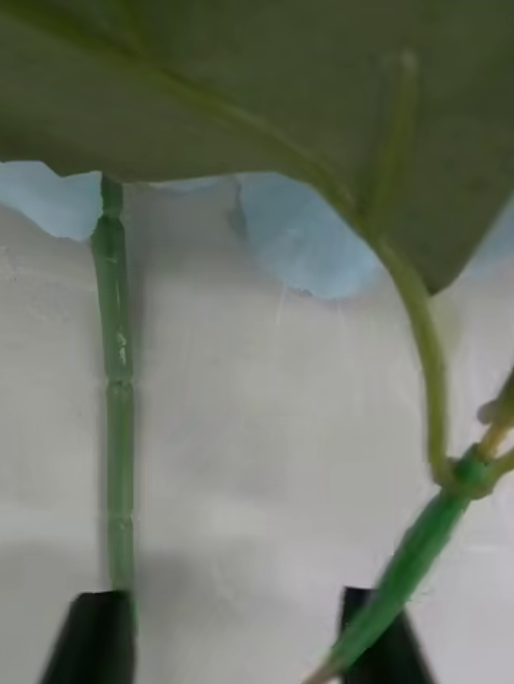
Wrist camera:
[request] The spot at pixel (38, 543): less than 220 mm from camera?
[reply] yes
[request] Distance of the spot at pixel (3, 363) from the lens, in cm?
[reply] The depth is 10.7 cm.
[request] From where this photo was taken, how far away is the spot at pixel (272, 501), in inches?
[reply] I'd estimate 4.7 in.
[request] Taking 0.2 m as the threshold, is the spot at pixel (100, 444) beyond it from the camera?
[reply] no
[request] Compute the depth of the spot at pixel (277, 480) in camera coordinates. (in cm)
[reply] Its depth is about 11.8 cm.
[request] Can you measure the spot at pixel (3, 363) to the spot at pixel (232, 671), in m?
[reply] They're about 0.091 m apart.
